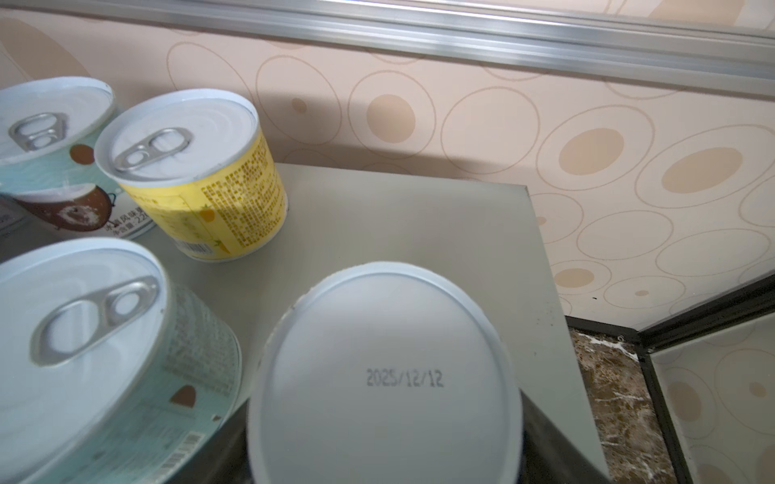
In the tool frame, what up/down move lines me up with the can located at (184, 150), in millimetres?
64 millimetres up
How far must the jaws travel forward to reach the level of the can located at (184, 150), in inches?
3.0 inches
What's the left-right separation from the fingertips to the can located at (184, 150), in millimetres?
98 millimetres left
